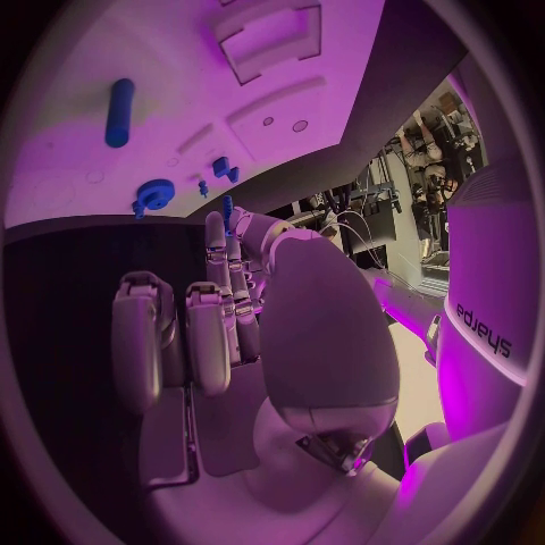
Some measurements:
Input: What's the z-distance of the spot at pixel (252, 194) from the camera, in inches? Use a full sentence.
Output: Along the camera's viewing axis, the spot at pixel (252, 194) is 16.5in out.
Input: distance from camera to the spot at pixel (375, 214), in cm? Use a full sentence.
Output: The camera sees the spot at pixel (375, 214) at a depth of 122.4cm.
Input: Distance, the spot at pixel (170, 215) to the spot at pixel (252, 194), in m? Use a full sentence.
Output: A string stretched from the spot at pixel (170, 215) to the spot at pixel (252, 194) would measure 0.227m.
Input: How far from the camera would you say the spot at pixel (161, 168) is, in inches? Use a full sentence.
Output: Relative to the camera, the spot at pixel (161, 168) sits at a depth of 6.2in.
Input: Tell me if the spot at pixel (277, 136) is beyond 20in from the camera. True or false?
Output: false
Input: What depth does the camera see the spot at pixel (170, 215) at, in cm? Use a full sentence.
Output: Measured from the camera, the spot at pixel (170, 215) is 30.7cm away.
